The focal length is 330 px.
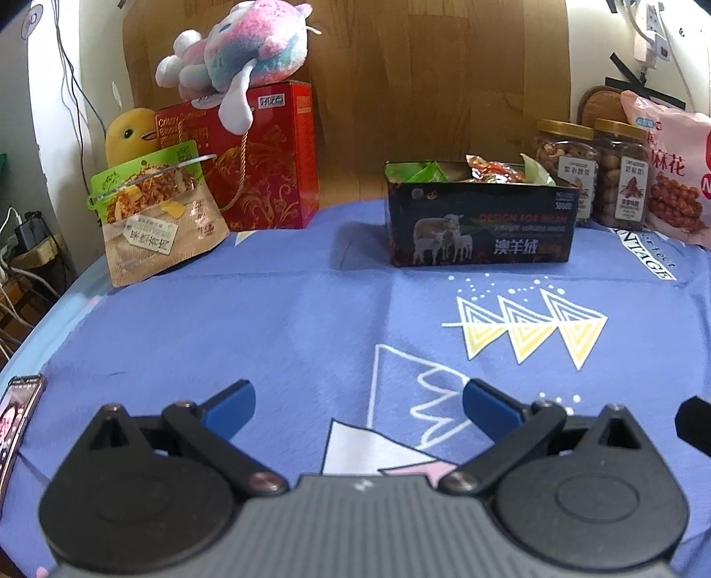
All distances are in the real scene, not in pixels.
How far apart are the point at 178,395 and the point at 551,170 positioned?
18.86 inches

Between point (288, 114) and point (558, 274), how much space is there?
337mm

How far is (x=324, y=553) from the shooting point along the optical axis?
0.04 meters

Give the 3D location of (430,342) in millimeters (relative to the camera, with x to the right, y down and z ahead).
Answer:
(45, 26, 218)

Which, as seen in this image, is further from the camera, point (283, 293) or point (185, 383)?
point (283, 293)

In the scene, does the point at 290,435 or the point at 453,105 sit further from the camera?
the point at 453,105

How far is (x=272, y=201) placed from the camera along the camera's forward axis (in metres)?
0.39

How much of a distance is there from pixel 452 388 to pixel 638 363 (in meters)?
0.15

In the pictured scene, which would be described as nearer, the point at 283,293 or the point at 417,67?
the point at 283,293

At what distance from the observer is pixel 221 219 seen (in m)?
0.38

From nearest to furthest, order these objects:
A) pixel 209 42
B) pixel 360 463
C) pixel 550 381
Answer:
pixel 360 463, pixel 550 381, pixel 209 42

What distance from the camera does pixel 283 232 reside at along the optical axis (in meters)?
0.39

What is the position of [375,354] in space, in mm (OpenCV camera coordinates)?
(8, 32, 212)

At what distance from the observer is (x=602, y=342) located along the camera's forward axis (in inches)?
7.90

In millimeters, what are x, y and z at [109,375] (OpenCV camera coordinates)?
(-205, 57, 205)

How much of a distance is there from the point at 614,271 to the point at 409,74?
37.1cm

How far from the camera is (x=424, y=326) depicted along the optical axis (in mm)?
232

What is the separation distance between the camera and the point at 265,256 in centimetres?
33.9

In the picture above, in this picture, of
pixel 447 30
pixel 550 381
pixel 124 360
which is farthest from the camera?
pixel 447 30

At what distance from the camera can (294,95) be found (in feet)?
1.04

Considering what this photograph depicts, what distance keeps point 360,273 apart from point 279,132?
20.0 centimetres

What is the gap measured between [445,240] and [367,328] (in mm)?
119

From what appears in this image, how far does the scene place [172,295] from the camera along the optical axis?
0.29 m
